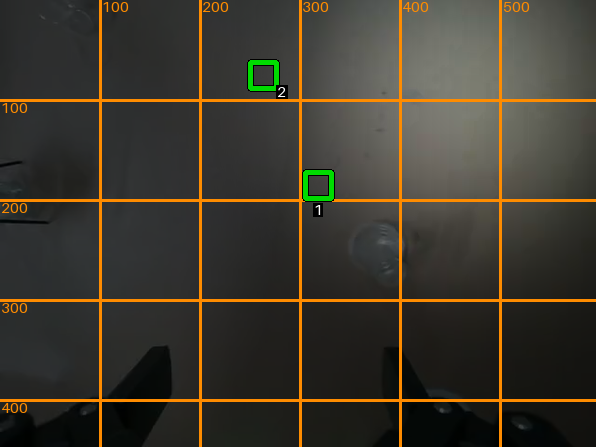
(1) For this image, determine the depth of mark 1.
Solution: Depth: 57.6 centimetres.
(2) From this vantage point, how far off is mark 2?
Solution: Looks like 56.0 centimetres.
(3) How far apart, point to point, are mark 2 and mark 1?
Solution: Looks like 19.1 centimetres.
